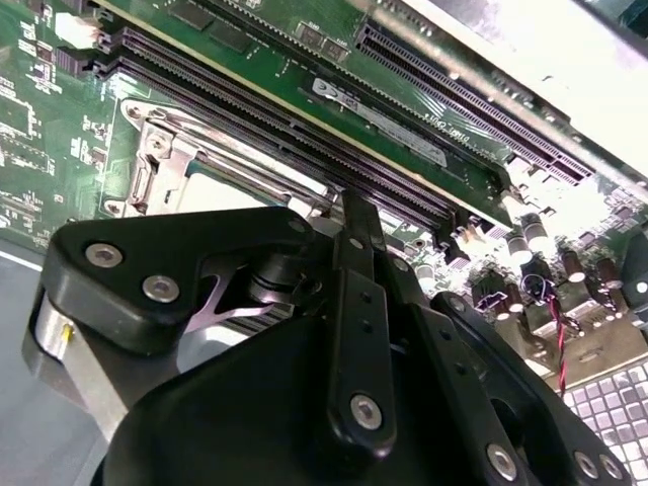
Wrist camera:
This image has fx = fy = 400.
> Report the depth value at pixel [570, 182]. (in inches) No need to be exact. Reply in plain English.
From the lens, pixel [570, 182] is about 5 in away.
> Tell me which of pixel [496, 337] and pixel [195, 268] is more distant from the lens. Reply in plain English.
Depth comparison of pixel [496, 337] and pixel [195, 268]: the farther is pixel [496, 337].
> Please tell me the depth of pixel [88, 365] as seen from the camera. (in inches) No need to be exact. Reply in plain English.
The depth of pixel [88, 365] is 3 in.
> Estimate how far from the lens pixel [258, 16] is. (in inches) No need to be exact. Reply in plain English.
As far as I can tell, pixel [258, 16] is 5 in from the camera.
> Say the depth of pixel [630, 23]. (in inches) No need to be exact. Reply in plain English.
In camera coordinates, pixel [630, 23] has a depth of 4 in.
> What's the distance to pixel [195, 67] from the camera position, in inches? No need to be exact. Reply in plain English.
In camera coordinates, pixel [195, 67] has a depth of 5 in.
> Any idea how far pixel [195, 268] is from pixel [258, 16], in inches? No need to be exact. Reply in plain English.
Measured in 3D, the distance from pixel [195, 268] to pixel [258, 16] is 3 in.
